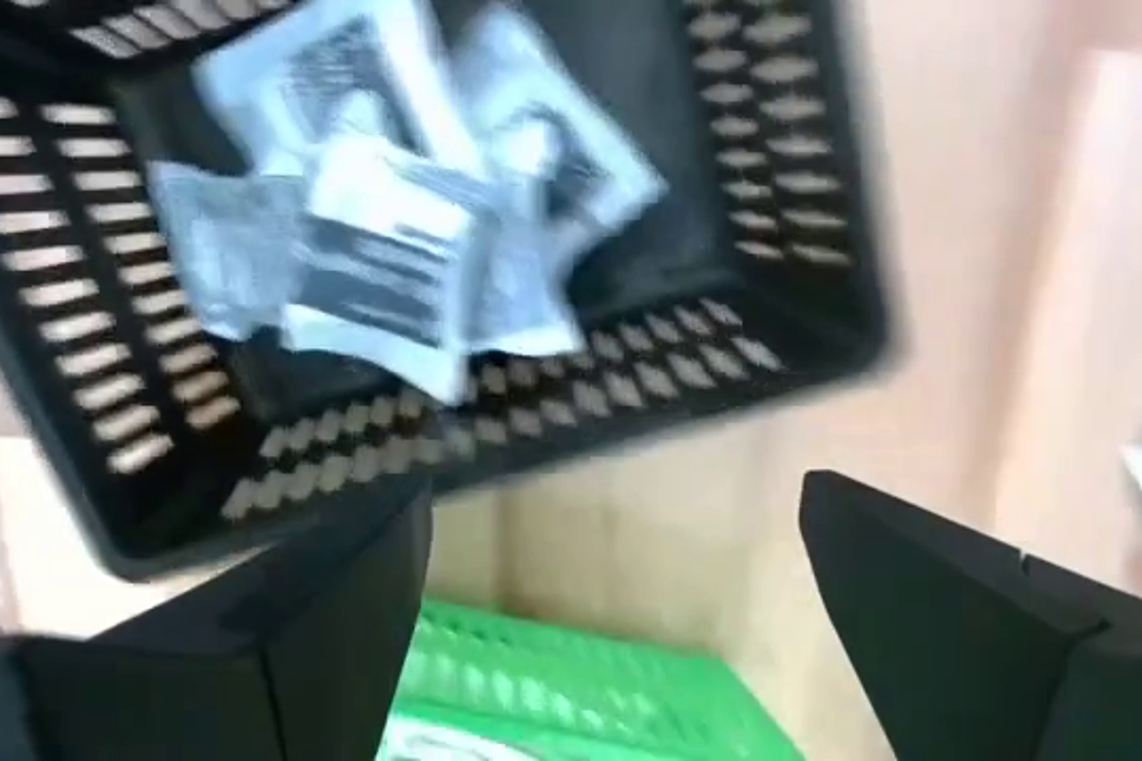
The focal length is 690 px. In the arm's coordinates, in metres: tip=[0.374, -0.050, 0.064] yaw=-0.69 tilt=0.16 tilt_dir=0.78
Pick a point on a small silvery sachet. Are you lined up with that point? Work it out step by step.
Small silvery sachet: pixel (229, 214)
Where the gripper would land: (613, 464)
Error right in the image ≈ -0.083 m
Error up in the image ≈ 0.048 m
Image right, in the arm's axes = (cos(yaw), sin(yaw)) = (cos(-0.69), sin(-0.69)) = (0.771, -0.637)
Image up, in the arm's axes = (-sin(yaw), cos(yaw)) = (0.637, 0.771)
Move = error right × image right + error up × image up = -0.083 × (0.771, -0.637) + 0.048 × (0.637, 0.771) = (-0.033, 0.090) m
Target = tip + move = (0.374, -0.050) + (-0.033, 0.090) = (0.341, 0.040) m
Distance to move = √((-0.033)² + 0.090²) = 0.096 m
Lined up (within 0.02 m)? 0.096 ≥ 0.02, so no
